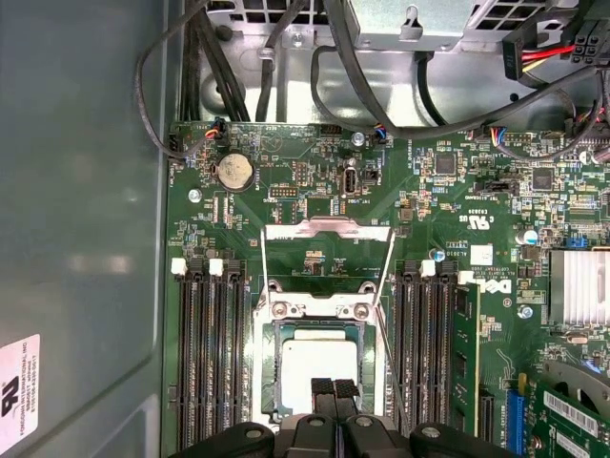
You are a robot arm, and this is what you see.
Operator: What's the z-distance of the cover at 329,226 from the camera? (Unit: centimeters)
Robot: 21.8 centimetres
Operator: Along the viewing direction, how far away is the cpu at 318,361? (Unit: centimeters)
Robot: 20.9 centimetres
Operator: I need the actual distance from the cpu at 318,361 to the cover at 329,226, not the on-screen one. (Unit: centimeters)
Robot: 7.5 centimetres
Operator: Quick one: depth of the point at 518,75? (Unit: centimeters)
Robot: 19.1 centimetres
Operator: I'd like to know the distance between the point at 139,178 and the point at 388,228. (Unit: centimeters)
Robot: 13.6 centimetres
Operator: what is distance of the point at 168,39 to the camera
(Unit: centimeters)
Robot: 21.5 centimetres
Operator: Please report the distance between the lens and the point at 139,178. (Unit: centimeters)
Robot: 19.0 centimetres
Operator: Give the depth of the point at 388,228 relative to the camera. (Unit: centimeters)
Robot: 21.5 centimetres
